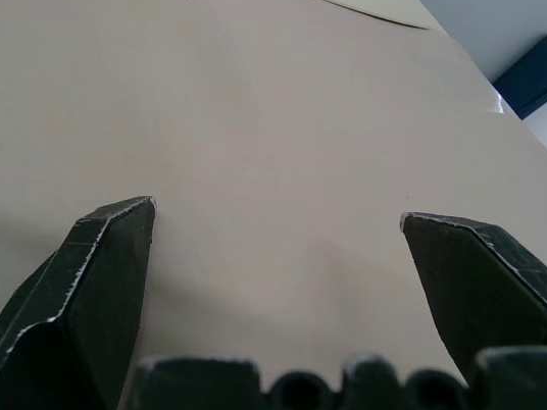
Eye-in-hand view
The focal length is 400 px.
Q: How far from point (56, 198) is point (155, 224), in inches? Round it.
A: Approximately 1 in.
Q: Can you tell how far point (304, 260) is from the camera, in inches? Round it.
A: Approximately 5 in.
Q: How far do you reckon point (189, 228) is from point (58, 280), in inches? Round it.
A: Approximately 2 in.
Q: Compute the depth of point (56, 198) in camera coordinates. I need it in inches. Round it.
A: Approximately 4 in.
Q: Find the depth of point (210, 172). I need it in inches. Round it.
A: Approximately 5 in.
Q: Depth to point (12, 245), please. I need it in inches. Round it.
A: Approximately 3 in.
